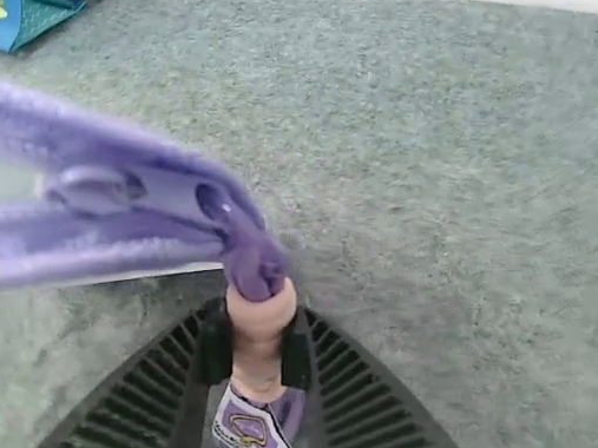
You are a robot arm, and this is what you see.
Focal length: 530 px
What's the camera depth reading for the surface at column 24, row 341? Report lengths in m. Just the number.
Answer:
0.251
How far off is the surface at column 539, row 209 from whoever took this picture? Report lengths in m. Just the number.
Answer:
0.262
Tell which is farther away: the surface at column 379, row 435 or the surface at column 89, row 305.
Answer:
surface at column 89, row 305
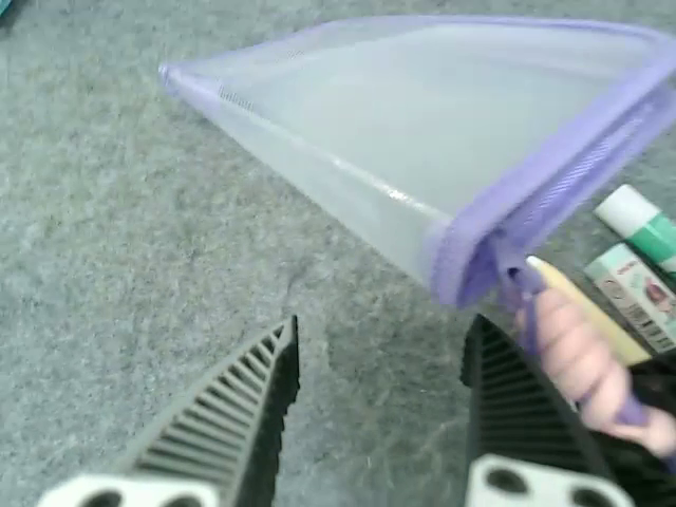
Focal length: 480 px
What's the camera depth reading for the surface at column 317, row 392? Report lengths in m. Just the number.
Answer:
0.214
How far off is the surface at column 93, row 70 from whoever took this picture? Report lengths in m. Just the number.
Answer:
0.300
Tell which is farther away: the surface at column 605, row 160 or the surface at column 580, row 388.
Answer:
surface at column 605, row 160
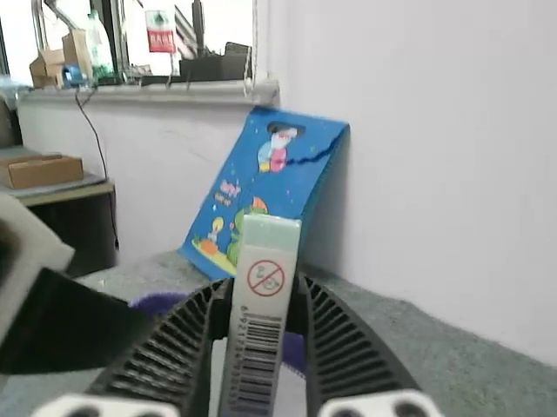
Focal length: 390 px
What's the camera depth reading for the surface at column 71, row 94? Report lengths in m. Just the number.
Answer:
1.119
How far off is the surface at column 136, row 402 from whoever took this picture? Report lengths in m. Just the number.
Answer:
0.072
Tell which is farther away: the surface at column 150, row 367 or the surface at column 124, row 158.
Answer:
surface at column 124, row 158
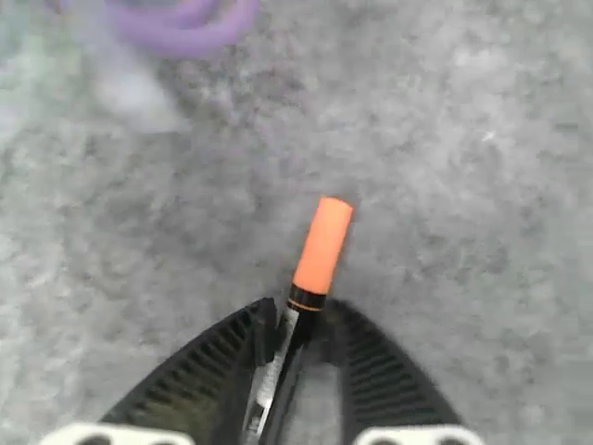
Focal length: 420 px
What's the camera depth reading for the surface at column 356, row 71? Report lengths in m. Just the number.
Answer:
0.119
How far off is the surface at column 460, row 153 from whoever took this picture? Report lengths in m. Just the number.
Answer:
0.118
